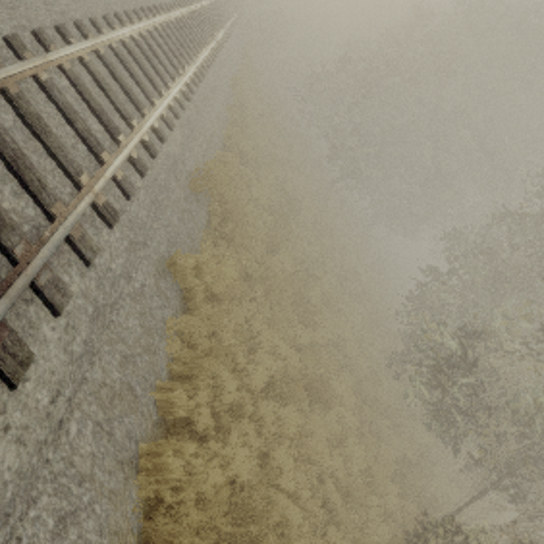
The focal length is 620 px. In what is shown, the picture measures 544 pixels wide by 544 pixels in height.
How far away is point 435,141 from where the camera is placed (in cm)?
3378

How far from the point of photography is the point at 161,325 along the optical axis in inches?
279

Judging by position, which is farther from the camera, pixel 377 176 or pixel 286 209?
pixel 377 176

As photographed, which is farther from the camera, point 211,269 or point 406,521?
point 406,521

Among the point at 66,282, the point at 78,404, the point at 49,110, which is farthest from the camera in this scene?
the point at 49,110

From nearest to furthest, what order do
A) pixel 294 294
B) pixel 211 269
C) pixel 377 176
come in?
pixel 211 269 < pixel 294 294 < pixel 377 176

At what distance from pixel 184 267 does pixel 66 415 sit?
11.9 feet

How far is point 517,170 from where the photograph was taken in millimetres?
30414

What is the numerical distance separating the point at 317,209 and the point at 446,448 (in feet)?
32.7

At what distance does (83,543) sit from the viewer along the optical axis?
4.27 meters

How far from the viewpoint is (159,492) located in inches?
221

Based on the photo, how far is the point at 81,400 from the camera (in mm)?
5031

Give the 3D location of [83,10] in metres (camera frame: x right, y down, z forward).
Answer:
(-3.39, -4.72, 10.39)

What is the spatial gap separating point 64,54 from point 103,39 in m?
2.17

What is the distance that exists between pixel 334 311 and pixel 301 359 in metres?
4.94

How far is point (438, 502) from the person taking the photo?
1571 centimetres

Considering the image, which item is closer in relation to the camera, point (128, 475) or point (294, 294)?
point (128, 475)

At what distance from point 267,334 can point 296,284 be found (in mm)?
4580

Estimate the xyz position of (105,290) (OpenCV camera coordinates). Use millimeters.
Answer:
(-1697, 179, 6073)

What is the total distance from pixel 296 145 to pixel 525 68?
1081cm

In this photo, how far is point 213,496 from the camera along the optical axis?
620cm

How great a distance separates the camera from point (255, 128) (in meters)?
22.2
